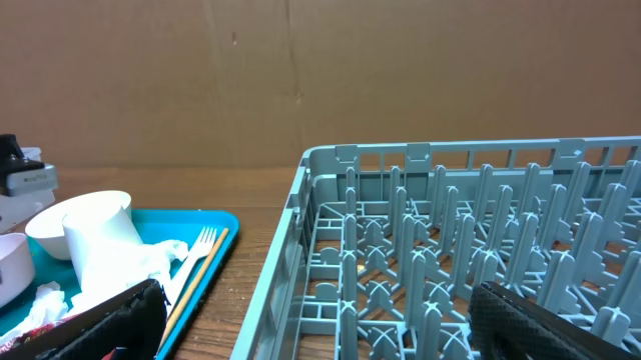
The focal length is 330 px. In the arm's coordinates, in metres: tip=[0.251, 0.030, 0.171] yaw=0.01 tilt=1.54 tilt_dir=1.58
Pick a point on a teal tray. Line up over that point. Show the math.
Teal tray: at (161, 225)
Going straight down, the gripper lands: below the picture
Gap right in the picture ≈ -0.242 m
Gap up in the picture ≈ 0.323 m
Picture right, in the arm's axes = (cos(yaw), sin(yaw)) = (cos(0.01), sin(0.01)) = (1.000, 0.010)
Picture up, in the arm's axes = (-sin(yaw), cos(yaw)) = (-0.010, 1.000)
Move = gap right × picture right + gap up × picture up = -0.242 × (1.000, 0.010) + 0.323 × (-0.010, 1.000) = (-0.245, 0.321) m
New position = tip + move = (0.251, 0.030) + (-0.245, 0.321) = (0.006, 0.351) m
Distance to move = √((-0.245)² + 0.321²) = 0.404 m
Lined up before the move (within 0.02 m)? 0.404 ≥ 0.02, so no
